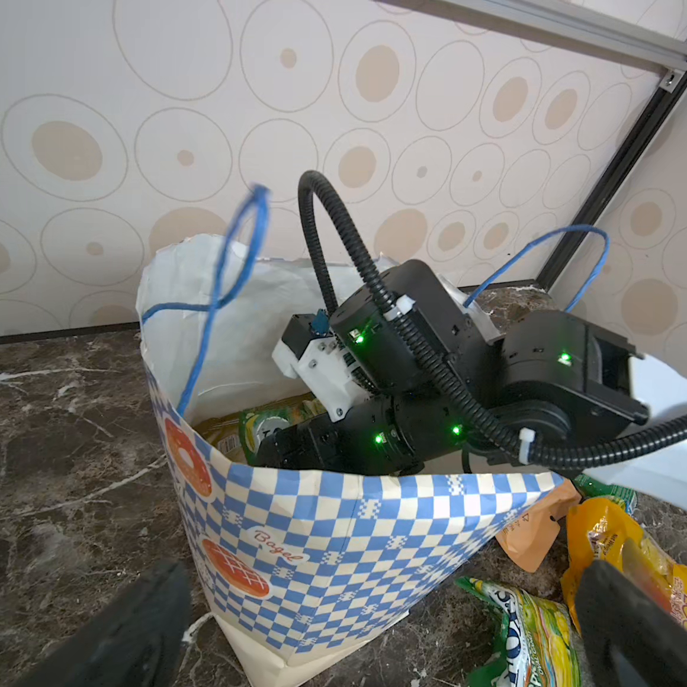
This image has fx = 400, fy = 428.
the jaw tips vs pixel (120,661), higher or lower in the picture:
higher
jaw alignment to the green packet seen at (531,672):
right: 0.13 m, down: 0.29 m
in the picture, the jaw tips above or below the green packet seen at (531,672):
above
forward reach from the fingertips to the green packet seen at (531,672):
0.13 m
